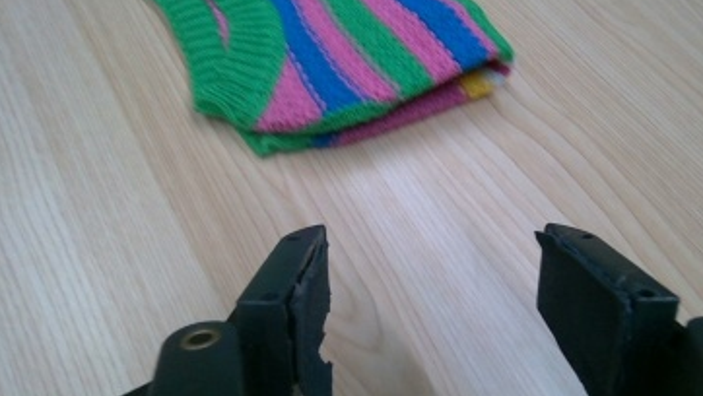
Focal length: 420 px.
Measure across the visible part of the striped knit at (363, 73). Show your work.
Real size: about 14.5 cm
Edges: (191, 73), (505, 73)
Size in the image = 505 - 191 = 314 px
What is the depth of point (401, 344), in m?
0.15
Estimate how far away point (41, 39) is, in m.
0.17
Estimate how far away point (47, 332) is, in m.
0.13
